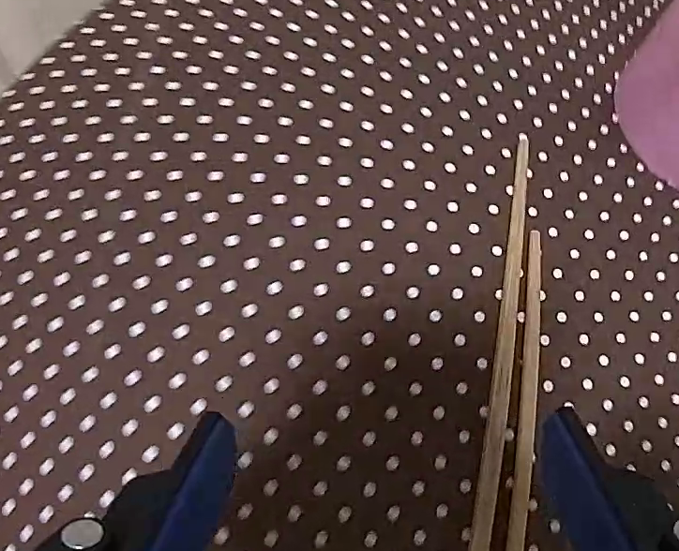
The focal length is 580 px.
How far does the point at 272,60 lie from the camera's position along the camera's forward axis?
0.232m

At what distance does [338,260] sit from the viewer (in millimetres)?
206

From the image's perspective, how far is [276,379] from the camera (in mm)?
193

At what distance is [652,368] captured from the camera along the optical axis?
0.199 meters

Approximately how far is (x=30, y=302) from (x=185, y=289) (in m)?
0.062

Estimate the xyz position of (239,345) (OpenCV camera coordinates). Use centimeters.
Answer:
(-3.4, 2.4, 19.5)

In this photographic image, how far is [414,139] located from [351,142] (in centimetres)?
2.5

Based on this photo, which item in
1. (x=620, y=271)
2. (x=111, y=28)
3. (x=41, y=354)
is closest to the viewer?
(x=41, y=354)

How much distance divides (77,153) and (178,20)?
77 millimetres

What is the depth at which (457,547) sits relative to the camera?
0.176 m

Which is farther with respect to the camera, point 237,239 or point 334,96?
point 334,96

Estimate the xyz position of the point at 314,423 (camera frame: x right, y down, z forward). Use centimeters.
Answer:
(-0.9, 4.9, 18.8)

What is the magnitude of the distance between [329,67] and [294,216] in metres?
0.071

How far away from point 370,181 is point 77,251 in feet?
0.375

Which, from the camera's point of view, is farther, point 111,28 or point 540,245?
point 111,28

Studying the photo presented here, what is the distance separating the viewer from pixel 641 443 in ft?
0.622

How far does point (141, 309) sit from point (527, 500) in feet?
0.489

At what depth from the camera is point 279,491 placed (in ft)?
0.591

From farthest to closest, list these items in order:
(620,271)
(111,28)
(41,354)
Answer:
(111,28)
(620,271)
(41,354)

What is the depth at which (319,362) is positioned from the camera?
19.4 centimetres

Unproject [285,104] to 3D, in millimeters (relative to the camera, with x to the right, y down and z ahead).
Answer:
(-22, -68, 225)

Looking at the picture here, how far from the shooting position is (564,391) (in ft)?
0.639

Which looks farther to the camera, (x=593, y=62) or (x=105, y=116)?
(x=593, y=62)
